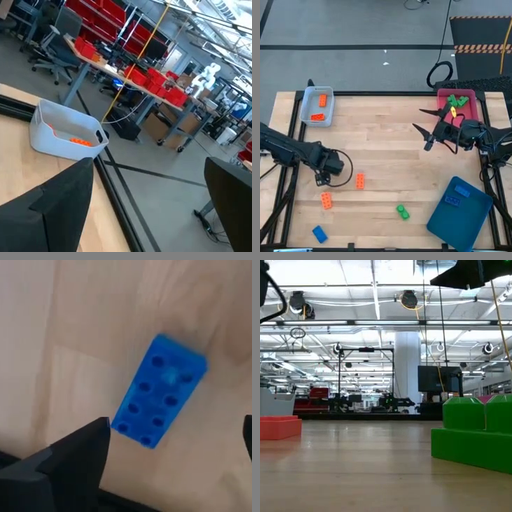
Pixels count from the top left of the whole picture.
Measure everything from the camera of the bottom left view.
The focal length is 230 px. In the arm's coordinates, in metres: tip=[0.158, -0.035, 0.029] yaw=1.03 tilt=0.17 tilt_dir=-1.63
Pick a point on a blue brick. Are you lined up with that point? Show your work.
Blue brick: at (161, 393)
Going straight down, the gripper lands at: (179, 405)
Error right in the picture ≈ -0.011 m
Error up in the picture ≈ 0.007 m
Picture right, in the arm's axes = (cos(yaw), sin(yaw)) = (cos(1.03), sin(1.03)) = (0.515, 0.857)
Picture up, in the arm's axes = (-sin(yaw), cos(yaw)) = (-0.857, 0.515)
Move = error right × picture right + error up × picture up = -0.011 × (0.515, 0.857) + 0.007 × (-0.857, 0.515) = (-0.012, -0.006) m
New position = tip + move = (0.158, -0.035) + (-0.012, -0.006) = (0.146, -0.041) m
Length of the move = √((-0.012)² + (-0.006)²) = 0.013 m
Lined up (within 0.02 m)? 0.013 < 0.02, so yes
